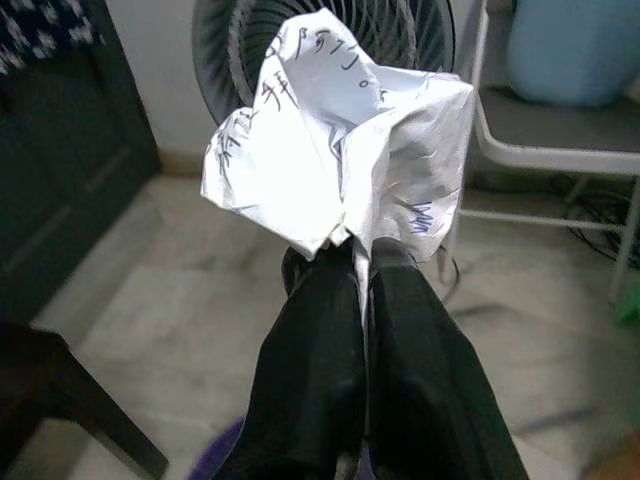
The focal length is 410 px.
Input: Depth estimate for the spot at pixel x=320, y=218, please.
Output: 0.075 m
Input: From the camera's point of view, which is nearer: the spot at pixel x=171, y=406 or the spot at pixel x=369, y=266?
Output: the spot at pixel x=369, y=266
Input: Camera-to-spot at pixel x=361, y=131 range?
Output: 0.086 m
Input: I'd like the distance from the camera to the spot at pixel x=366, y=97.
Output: 0.095 m
